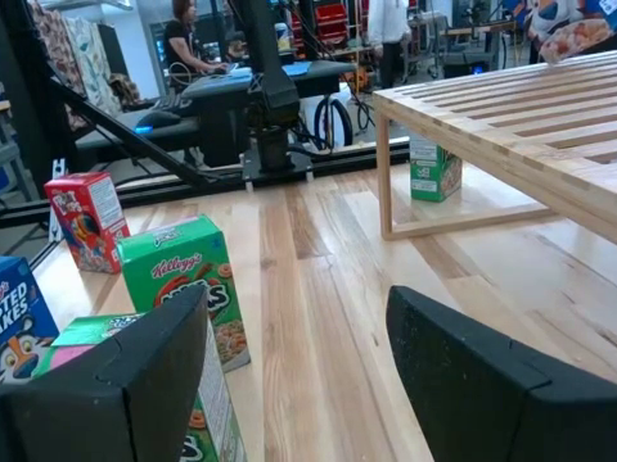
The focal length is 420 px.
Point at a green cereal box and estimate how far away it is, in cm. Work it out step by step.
Location: (433, 164)
Edge pixels: (410, 168), (462, 168)
Size in pixels = 462 - 410 = 52 px
True size ≈ 7.5 cm
Distance = focal length * true size / size in pixels = 420 * 7.5 / 52 = 60.6 cm
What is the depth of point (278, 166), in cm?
76.6
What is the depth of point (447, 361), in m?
0.076
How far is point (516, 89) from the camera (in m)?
0.331
